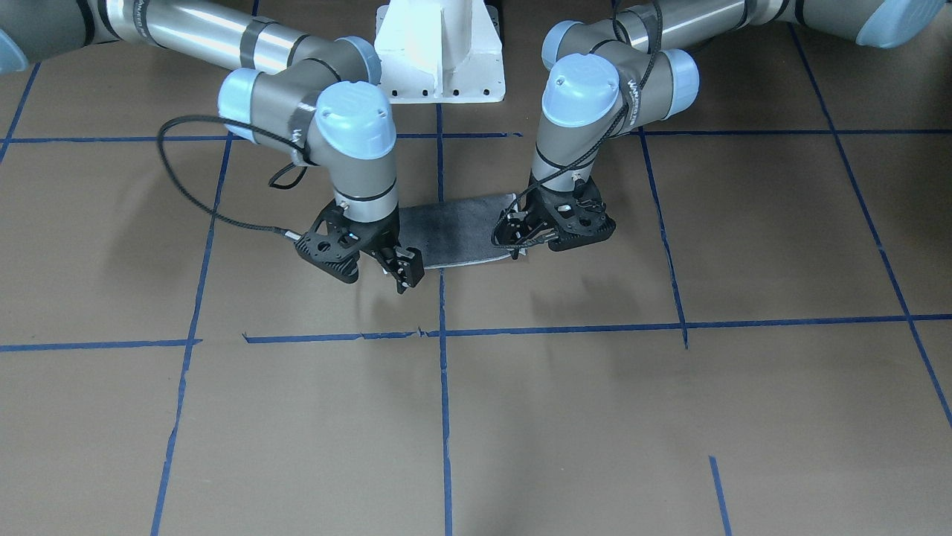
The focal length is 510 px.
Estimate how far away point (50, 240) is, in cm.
86.8
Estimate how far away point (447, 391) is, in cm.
79.5
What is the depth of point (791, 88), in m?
1.083
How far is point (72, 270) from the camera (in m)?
0.850
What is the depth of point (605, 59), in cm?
55.0
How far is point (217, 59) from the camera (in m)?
0.674
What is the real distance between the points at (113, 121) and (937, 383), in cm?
152.0
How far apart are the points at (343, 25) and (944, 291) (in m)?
1.261
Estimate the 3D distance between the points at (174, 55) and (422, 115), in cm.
53.2
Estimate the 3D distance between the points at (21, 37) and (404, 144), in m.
0.546
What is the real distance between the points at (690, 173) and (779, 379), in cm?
40.2
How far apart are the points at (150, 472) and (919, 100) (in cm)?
158.6
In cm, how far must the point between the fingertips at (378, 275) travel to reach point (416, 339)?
12.4
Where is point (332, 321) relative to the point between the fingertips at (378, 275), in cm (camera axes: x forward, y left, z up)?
5.2, 8.5, -7.5
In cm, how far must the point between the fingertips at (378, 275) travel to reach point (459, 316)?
15.1
